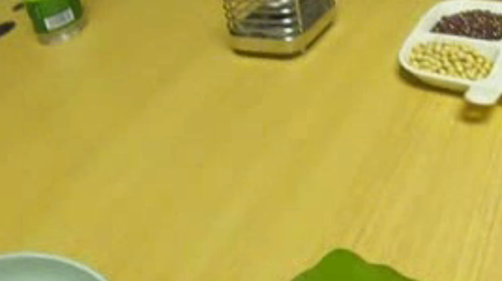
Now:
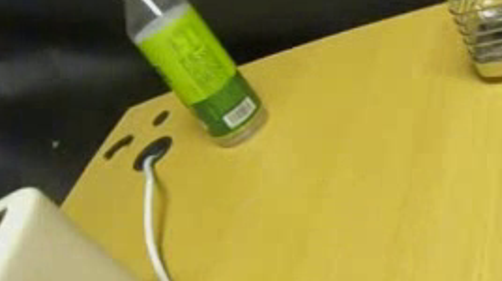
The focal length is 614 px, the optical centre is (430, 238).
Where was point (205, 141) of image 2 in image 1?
[31, 34]
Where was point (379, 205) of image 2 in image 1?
[93, 123]
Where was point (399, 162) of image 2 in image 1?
[130, 95]
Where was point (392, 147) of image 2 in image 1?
[135, 82]
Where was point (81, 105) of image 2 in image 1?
out of view
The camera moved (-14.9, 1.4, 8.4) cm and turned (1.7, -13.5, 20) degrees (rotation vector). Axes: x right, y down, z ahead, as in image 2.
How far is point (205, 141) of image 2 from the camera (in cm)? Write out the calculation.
In image 1: (31, 34)
Lens distortion: too large to triangulate
Depth by eye ≈ 60.5 cm
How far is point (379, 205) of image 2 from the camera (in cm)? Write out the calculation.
In image 1: (93, 123)
Lens distortion: too large to triangulate
Depth by eye ≈ 41.4 cm
